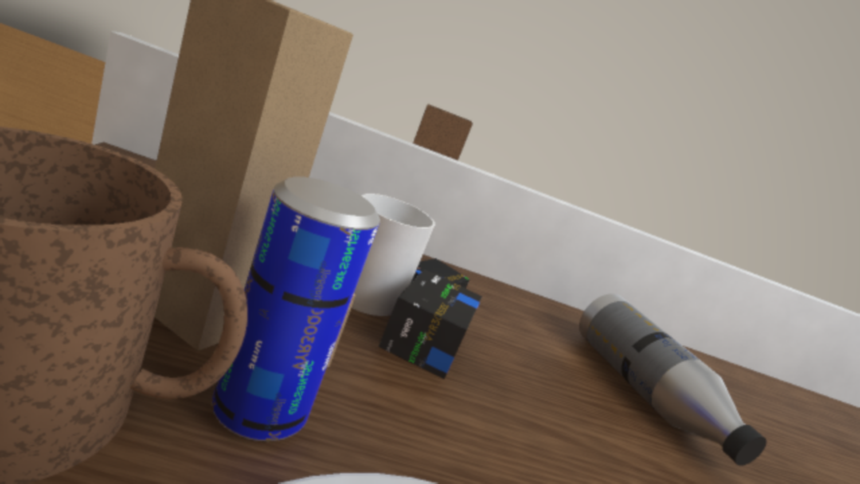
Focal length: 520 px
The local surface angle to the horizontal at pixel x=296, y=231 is 90 deg.
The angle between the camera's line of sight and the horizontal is 18 deg.
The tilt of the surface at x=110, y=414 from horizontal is 87 deg.
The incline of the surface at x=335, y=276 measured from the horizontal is 90 deg.
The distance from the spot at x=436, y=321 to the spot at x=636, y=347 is 218 mm.
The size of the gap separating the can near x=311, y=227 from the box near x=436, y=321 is 95 mm.
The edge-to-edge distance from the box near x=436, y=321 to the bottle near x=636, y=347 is 154 mm.
